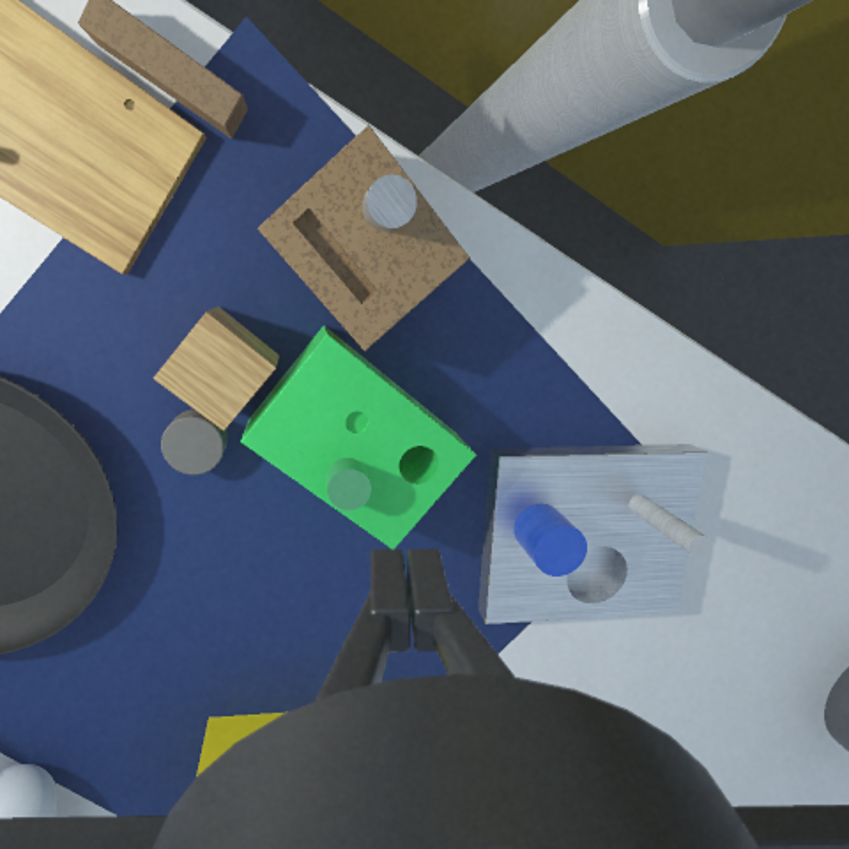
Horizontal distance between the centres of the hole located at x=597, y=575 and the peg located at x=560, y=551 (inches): 2.4
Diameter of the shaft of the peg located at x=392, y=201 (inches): 0.9
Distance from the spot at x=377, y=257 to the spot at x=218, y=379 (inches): 4.1
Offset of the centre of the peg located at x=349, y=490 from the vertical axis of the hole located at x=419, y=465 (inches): 1.6
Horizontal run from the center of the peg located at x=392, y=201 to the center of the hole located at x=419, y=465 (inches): 5.5
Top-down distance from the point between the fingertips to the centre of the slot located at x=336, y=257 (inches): 3.6
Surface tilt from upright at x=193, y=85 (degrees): 90
